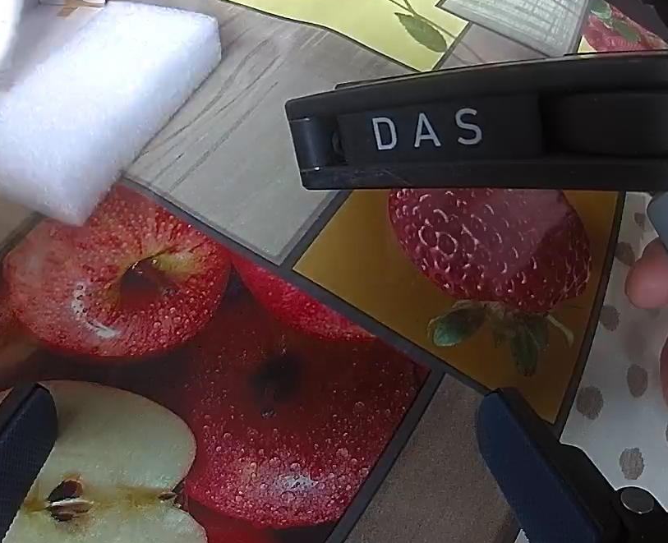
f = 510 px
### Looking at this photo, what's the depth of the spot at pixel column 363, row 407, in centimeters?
I'd estimate 11.6 cm.

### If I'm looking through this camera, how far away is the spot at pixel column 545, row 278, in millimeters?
Maybe 141 mm.

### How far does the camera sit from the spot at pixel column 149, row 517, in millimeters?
About 96 mm from the camera.

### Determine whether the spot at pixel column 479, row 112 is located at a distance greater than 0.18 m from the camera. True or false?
false

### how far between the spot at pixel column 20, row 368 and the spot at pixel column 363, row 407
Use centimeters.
Roughly 8.6 cm.

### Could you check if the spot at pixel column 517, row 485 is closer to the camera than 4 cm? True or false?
false

